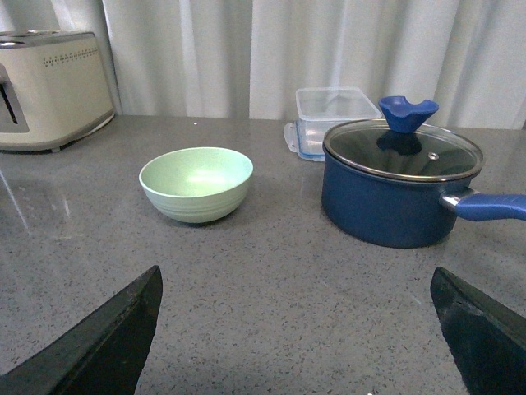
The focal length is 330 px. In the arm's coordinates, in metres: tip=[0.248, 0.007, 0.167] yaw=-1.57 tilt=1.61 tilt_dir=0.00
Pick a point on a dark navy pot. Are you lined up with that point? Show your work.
Dark navy pot: at (398, 187)
Where the gripper would land, going straight down: below the image
Offset right in the image: about 0.116 m
Offset up in the image: about 0.200 m
Image right, in the arm's axes = (cos(yaw), sin(yaw)) = (cos(-1.57), sin(-1.57)) = (0.001, -1.000)
Image up, in the arm's axes = (-sin(yaw), cos(yaw)) = (1.000, 0.001)
Move = offset right * image right + offset up * image up = 0.116 * (0.001, -1.000) + 0.200 * (1.000, 0.001) = (0.200, -0.116) m
Goal = tip + move = (0.248, 0.007) + (0.200, -0.116) = (0.448, -0.109) m
Distance to move = sqrt(0.200^2 + (-0.116)^2) = 0.231 m
Lined up (within 0.02 m)? 0.231 >= 0.02, so no
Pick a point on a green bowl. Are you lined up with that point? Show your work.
Green bowl: at (195, 182)
Where the gripper would land, going straight down: below the image
Offset right in the image: about -0.105 m
Offset up in the image: about 0.327 m
Image right, in the arm's axes = (cos(yaw), sin(yaw)) = (cos(-1.57), sin(-1.57)) = (0.001, -1.000)
Image up, in the arm's axes = (-sin(yaw), cos(yaw)) = (1.000, 0.001)
Move = offset right * image right + offset up * image up = -0.105 * (0.001, -1.000) + 0.327 * (1.000, 0.001) = (0.327, 0.105) m
Goal = tip + move = (0.248, 0.007) + (0.327, 0.105) = (0.575, 0.112) m
Distance to move = sqrt(0.327^2 + 0.105^2) = 0.343 m
Lined up (within 0.02 m)? 0.343 >= 0.02, so no
